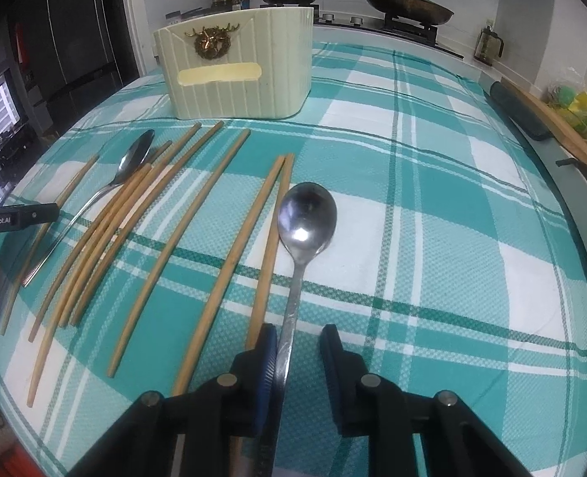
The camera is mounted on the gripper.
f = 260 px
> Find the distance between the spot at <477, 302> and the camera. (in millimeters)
127 millimeters
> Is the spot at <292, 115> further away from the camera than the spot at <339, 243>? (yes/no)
yes
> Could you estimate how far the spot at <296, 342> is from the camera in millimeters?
119 millimeters
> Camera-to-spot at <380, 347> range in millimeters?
116 millimeters
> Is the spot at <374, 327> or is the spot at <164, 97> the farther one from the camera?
the spot at <164, 97>
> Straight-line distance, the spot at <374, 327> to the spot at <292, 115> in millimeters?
229 millimeters
